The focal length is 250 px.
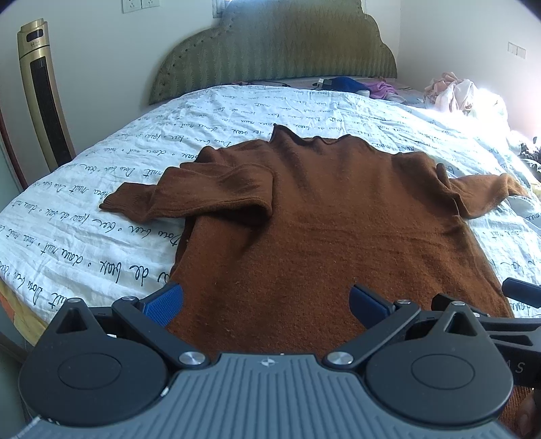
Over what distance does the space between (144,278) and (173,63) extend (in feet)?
3.512

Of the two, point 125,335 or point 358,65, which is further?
point 358,65

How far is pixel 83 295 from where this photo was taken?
199mm

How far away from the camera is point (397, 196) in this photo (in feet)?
1.053

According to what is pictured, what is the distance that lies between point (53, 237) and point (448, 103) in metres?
1.275

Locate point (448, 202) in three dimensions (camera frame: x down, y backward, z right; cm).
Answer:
(-3.5, -28.8, 25.7)

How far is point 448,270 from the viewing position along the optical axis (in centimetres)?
21.4

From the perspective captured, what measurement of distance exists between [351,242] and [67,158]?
981 mm

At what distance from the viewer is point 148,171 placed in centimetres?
37.9

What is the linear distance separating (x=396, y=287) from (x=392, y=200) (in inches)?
5.83

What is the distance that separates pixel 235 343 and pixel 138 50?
3.901 ft

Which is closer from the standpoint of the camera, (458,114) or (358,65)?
(458,114)

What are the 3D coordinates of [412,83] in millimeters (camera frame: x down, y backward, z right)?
(-1306, -1747, 1326)

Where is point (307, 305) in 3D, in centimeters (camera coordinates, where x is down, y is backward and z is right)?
(6.4, -19.8, 3.3)

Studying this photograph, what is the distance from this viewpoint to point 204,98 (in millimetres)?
683

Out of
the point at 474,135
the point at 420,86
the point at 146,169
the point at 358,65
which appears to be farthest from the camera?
the point at 420,86

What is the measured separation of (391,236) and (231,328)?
0.196 metres

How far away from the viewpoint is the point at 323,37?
3.989 feet

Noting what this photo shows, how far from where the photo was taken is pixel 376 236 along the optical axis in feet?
0.851

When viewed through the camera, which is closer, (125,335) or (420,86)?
(125,335)

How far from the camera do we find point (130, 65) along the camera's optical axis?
2.669 feet

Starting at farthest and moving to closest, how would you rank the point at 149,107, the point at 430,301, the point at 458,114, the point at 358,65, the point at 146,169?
the point at 358,65 > the point at 149,107 > the point at 458,114 > the point at 146,169 > the point at 430,301

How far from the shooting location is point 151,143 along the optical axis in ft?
1.494
